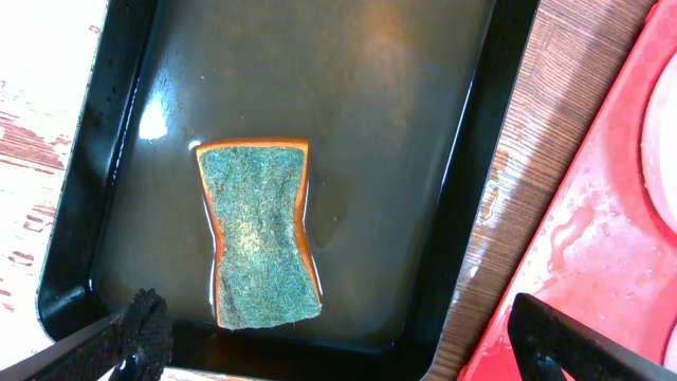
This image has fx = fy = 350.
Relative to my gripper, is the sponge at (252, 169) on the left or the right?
left
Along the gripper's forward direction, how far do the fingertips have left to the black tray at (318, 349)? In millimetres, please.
69 millimetres
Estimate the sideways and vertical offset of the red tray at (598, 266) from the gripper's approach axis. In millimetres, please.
right: 189 millimetres and down: 85 millimetres
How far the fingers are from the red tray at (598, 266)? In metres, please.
0.242 metres
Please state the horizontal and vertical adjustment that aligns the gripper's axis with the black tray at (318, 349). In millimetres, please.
left: 11 millimetres and down: 101 millimetres
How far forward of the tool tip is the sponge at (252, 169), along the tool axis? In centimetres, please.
8.1 centimetres
